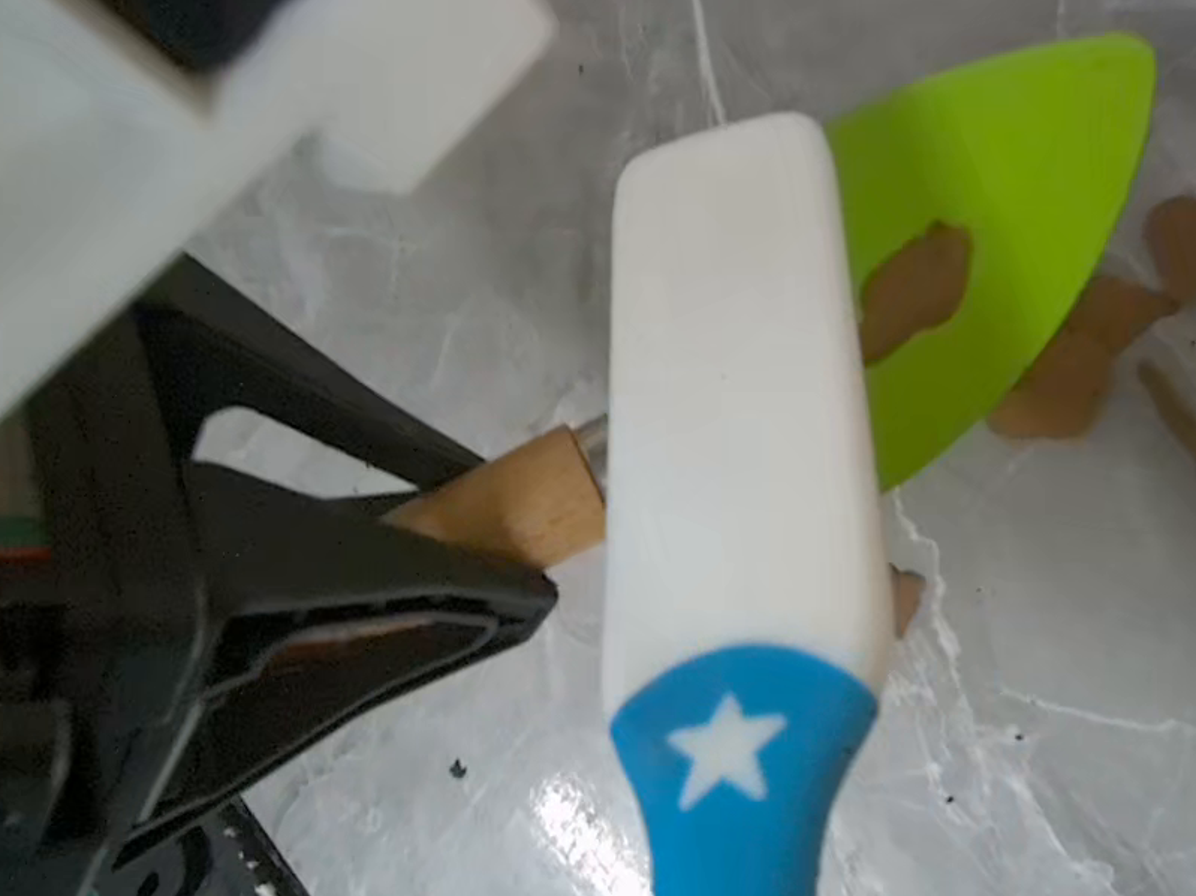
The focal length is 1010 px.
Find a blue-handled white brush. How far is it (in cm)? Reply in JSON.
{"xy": [746, 581], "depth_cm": 11.4}
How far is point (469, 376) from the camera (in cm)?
35.1
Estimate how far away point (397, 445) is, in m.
0.178
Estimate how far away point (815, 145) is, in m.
0.147
